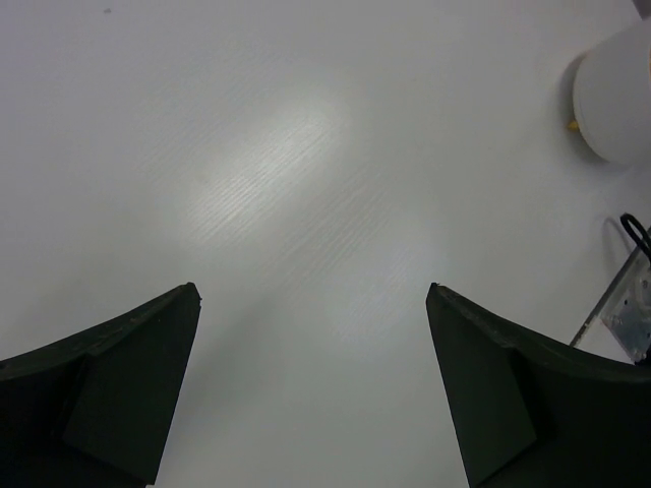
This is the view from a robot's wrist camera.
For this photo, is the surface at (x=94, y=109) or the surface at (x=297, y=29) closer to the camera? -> the surface at (x=94, y=109)
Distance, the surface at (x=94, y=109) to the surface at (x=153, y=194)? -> 2.9 inches
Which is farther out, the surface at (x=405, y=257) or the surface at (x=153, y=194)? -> the surface at (x=405, y=257)
